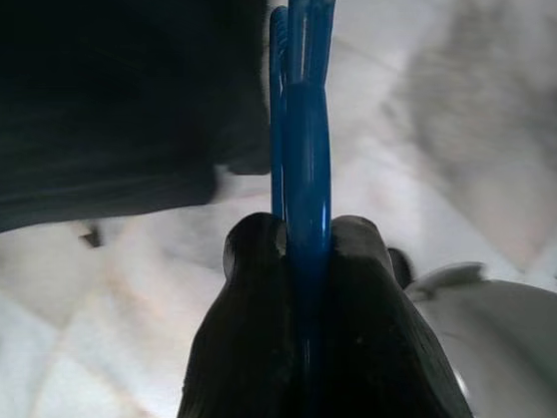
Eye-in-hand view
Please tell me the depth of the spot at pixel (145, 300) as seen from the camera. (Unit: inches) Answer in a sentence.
The camera is separated from the spot at pixel (145, 300) by 24.0 inches.

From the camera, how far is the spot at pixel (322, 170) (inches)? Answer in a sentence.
The distance from the camera to the spot at pixel (322, 170) is 3.0 inches.

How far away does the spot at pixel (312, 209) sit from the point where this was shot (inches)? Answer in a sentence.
The estimated depth of the spot at pixel (312, 209) from the camera is 2.9 inches.

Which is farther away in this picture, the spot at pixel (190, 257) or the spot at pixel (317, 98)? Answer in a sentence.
Of the spot at pixel (190, 257) and the spot at pixel (317, 98), the one sitting further away is the spot at pixel (190, 257).

